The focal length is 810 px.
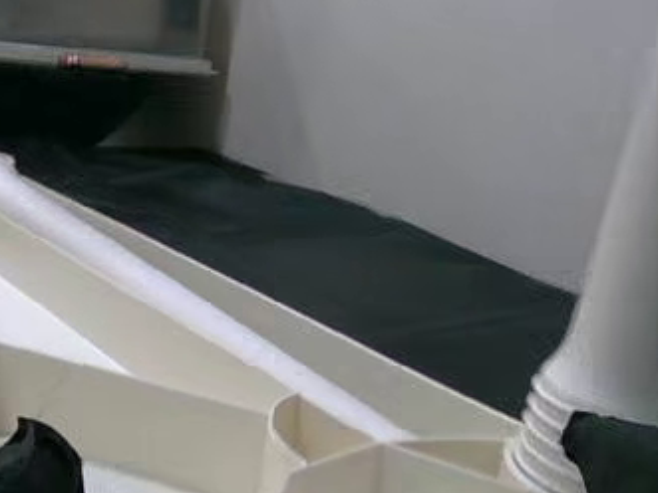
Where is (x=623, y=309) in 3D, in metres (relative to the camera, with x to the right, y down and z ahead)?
(0.078, 0.017, 0.219)

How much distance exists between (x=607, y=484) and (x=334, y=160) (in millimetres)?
734

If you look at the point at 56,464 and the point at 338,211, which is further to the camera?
the point at 338,211

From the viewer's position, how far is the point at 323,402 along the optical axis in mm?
256

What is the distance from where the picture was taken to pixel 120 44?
34.93 inches

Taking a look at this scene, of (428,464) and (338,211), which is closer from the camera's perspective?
(428,464)

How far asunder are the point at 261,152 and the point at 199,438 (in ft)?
2.19

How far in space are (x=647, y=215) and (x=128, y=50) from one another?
2.510 feet

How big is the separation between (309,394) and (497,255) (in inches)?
17.54

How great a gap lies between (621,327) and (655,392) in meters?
0.02

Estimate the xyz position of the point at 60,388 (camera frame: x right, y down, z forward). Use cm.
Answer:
(-8.5, 4.5, 25.0)

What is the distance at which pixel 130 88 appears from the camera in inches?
36.48

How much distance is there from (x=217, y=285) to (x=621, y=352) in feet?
0.57

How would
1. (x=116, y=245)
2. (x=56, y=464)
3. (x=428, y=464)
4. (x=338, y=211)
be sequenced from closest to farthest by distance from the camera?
(x=56, y=464), (x=428, y=464), (x=116, y=245), (x=338, y=211)

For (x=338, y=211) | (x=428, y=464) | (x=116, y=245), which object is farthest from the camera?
(x=338, y=211)

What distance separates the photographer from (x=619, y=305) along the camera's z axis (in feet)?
0.72

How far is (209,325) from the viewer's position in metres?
0.30

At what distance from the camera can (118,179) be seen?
2.546ft

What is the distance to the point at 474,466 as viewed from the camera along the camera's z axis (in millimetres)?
237

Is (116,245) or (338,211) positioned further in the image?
(338,211)

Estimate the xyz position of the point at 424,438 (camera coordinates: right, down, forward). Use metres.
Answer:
(0.028, 0.057, 0.240)

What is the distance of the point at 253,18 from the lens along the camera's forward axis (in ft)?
2.90

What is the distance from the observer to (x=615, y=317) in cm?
22.1
